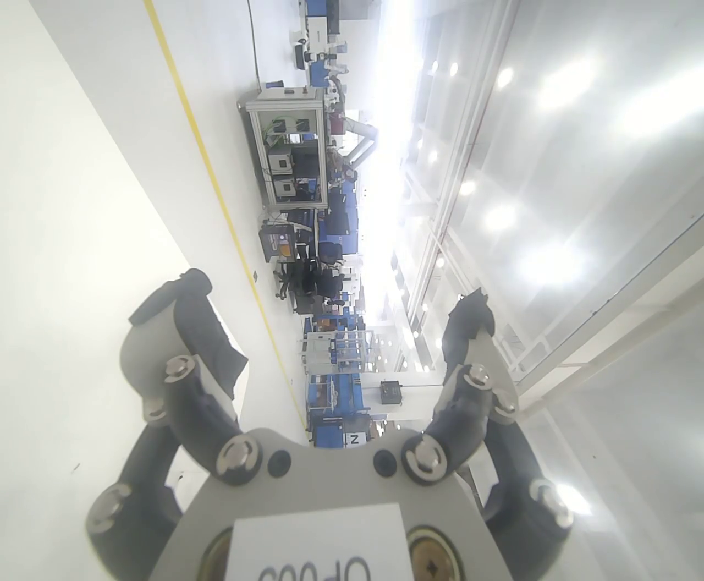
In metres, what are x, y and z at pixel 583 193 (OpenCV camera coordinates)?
(3.233, -1.257, 3.241)

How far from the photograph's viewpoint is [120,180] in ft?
1.285

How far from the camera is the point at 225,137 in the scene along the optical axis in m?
2.286

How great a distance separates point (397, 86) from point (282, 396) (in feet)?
21.557

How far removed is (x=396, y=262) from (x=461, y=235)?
1.920 metres

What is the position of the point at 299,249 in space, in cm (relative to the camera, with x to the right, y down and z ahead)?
(-62.5, -62.6, 391.4)

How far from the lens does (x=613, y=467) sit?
143.52 inches

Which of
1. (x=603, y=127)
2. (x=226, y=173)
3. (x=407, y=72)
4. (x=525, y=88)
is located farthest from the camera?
(x=407, y=72)

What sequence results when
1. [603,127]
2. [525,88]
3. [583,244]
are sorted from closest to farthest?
[603,127]
[583,244]
[525,88]

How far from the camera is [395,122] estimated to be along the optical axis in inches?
222.29

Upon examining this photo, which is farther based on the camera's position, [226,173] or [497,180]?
[497,180]

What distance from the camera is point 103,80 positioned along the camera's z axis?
1111 millimetres

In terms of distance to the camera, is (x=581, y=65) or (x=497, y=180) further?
(x=497, y=180)

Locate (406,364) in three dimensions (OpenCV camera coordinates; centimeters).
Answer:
(207.5, 232.5, 750.8)

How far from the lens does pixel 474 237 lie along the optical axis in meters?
5.412

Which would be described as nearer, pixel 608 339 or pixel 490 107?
pixel 608 339

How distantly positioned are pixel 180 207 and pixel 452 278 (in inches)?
240.99

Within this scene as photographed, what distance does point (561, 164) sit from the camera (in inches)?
136.45

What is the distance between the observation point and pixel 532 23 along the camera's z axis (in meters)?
3.679

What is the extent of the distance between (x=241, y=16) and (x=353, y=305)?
5.217 metres

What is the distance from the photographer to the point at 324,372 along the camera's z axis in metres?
6.052

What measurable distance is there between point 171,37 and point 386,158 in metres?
5.155

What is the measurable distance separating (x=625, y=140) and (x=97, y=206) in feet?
14.973
